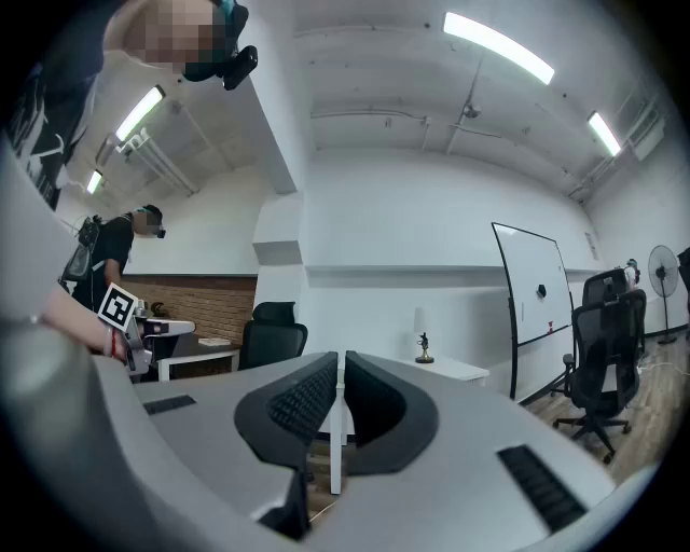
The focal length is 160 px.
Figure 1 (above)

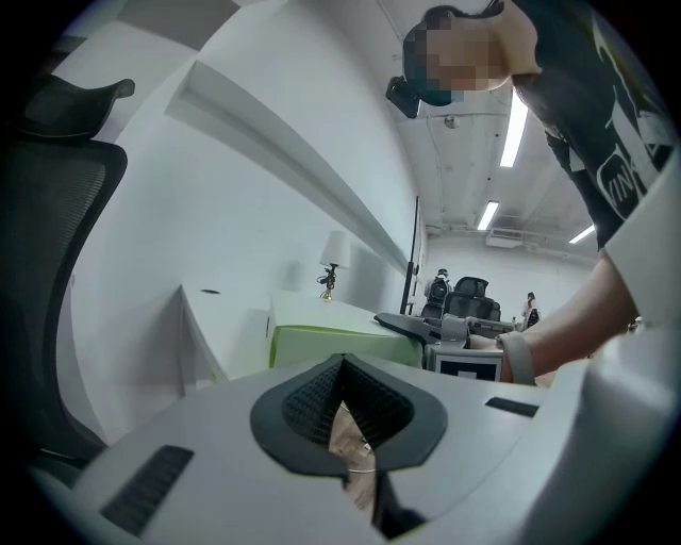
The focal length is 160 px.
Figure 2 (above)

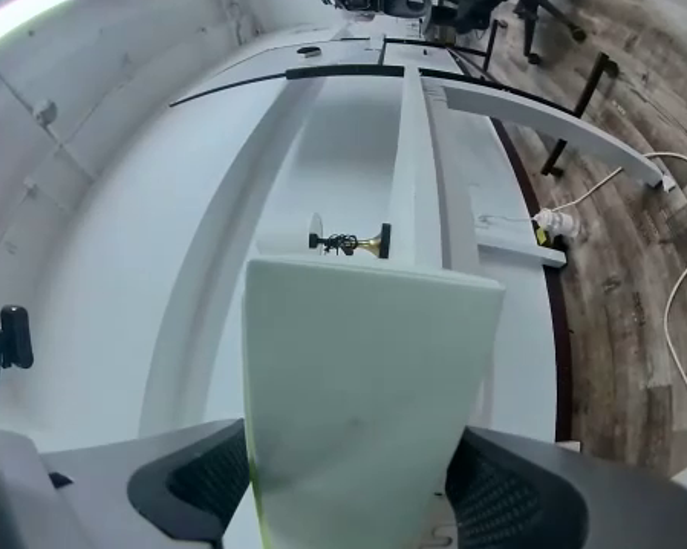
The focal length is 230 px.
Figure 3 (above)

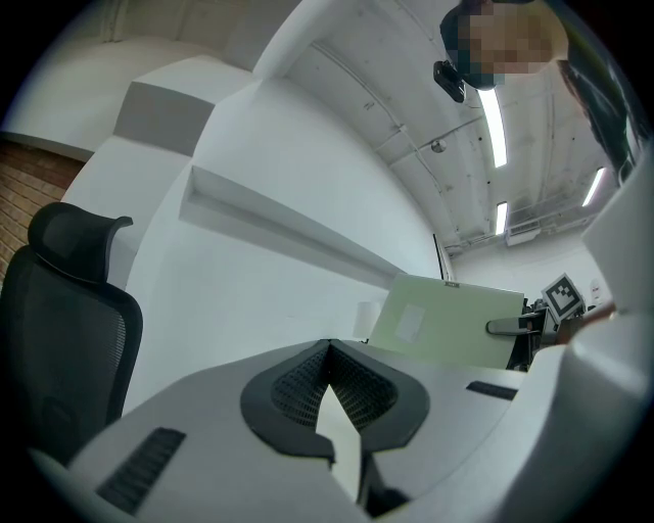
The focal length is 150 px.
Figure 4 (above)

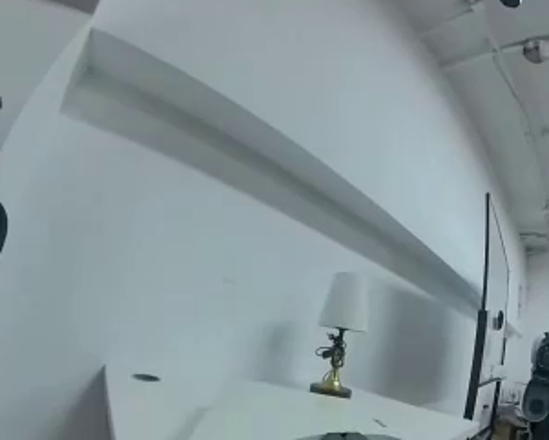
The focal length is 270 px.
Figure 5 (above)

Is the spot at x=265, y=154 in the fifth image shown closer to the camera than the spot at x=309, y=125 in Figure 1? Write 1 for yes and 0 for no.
1

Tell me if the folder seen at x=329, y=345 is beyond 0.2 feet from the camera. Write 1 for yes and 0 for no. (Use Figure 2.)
1

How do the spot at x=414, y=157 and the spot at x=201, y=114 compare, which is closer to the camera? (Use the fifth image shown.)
the spot at x=201, y=114

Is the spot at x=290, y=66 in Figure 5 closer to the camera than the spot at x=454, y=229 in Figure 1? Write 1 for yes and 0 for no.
1

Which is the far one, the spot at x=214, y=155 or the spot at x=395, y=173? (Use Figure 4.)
the spot at x=395, y=173

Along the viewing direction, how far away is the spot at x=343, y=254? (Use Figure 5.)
3.8 feet

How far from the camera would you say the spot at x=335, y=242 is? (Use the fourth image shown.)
3.0 feet

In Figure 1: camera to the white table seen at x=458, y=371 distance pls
2.3 feet

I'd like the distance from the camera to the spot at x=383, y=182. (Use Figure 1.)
5.2 feet

